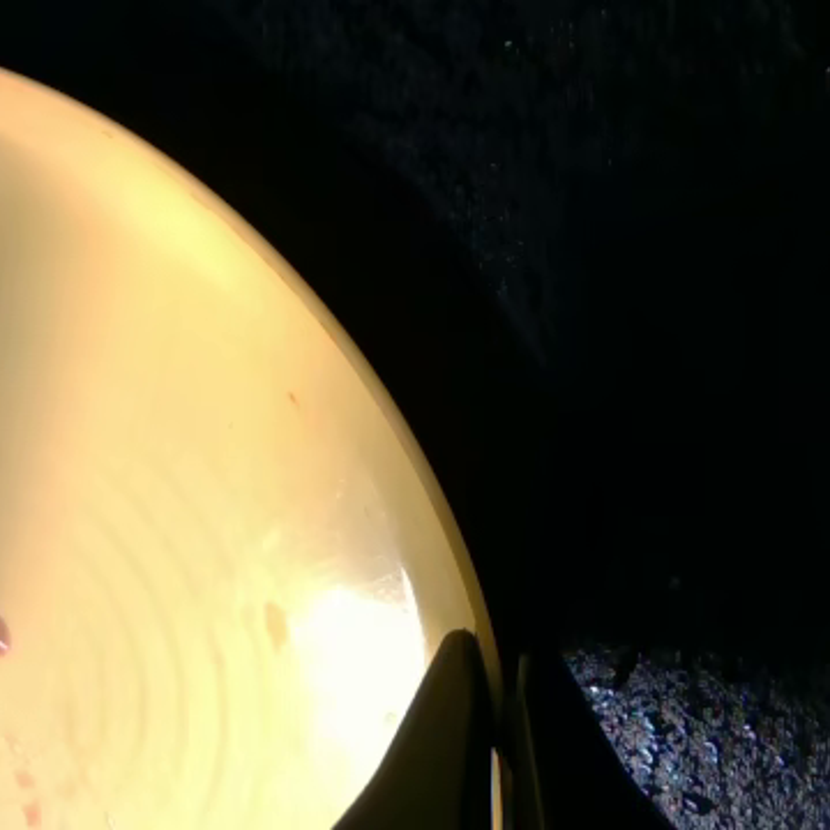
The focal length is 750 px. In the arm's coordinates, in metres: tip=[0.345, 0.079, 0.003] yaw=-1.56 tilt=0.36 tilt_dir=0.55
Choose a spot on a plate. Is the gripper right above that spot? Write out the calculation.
Plate: pixel (153, 487)
Going straight down, the gripper lands at: (488, 656)
Error right in the picture ≈ -0.049 m
Error up in the picture ≈ 0.022 m
Picture right, in the arm's axes = (cos(yaw), sin(yaw)) = (cos(-1.56), sin(-1.56)) = (0.011, -1.000)
Picture up, in the arm's axes = (-sin(yaw), cos(yaw)) = (1.000, 0.011)
Move = error right × picture right + error up × picture up = -0.049 × (0.011, -1.000) + 0.022 × (1.000, 0.011) = (0.021, 0.049) m
New position = tip + move = (0.345, 0.079) + (0.021, 0.049) = (0.366, 0.128) m
Length of the move = √(0.021² + 0.049²) = 0.053 m
Lined up (within 0.02 m)? 0.053 ≥ 0.02, so no
